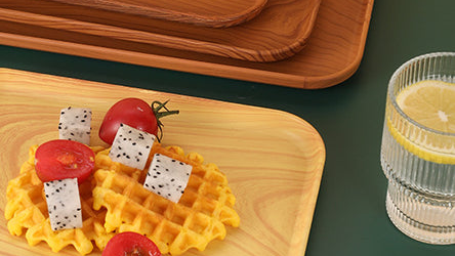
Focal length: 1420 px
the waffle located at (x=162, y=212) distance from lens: 773 mm
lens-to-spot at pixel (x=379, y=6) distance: 910 mm
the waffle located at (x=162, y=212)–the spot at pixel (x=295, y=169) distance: 88 mm
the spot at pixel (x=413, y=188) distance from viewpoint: 762 mm
